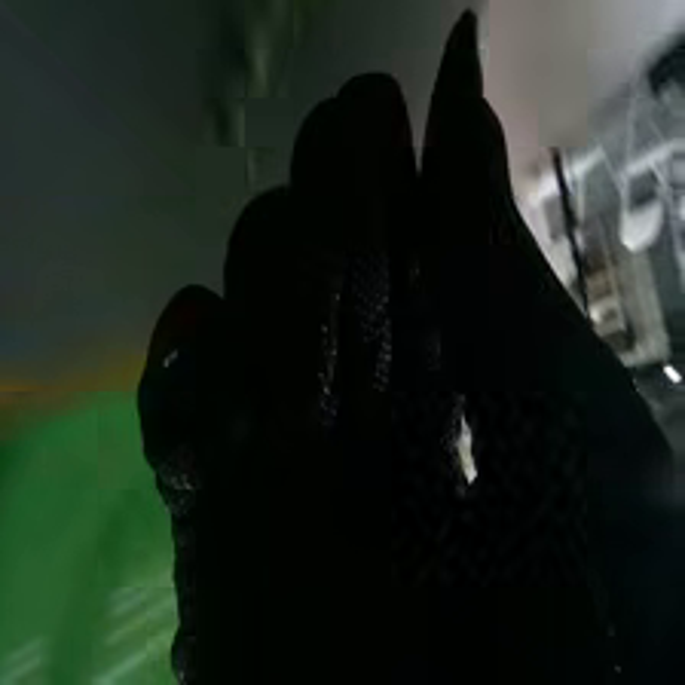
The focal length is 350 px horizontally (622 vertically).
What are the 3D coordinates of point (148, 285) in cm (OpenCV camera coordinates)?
(-15.2, -2.3, 26.4)

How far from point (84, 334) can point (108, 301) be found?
0.142 ft

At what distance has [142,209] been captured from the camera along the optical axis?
0.661 feet

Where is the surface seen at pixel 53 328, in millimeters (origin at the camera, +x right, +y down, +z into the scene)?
(-218, -5, 256)

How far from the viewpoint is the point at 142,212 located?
0.203 meters

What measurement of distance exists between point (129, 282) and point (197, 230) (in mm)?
60

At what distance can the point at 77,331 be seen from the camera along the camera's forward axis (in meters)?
0.275

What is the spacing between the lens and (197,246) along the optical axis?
254 millimetres

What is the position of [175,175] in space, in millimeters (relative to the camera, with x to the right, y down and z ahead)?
(-95, -52, 192)

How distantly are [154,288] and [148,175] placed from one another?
0.099 m

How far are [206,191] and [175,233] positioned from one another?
0.121ft

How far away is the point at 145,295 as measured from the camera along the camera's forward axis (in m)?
0.270

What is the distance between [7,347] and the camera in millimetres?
251

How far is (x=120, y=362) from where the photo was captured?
348 mm

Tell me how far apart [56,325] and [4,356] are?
0.141ft

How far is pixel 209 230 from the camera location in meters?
0.244

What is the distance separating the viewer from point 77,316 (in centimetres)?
25.9

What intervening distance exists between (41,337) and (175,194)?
0.149 metres
